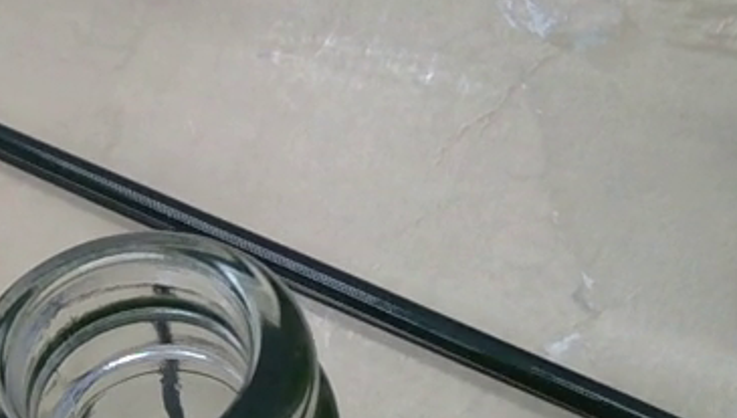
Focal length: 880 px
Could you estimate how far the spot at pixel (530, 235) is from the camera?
roughly 34.8 cm
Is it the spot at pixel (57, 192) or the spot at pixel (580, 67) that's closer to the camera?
the spot at pixel (580, 67)
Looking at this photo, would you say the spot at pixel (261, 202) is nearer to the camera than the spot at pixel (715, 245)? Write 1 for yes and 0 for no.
0
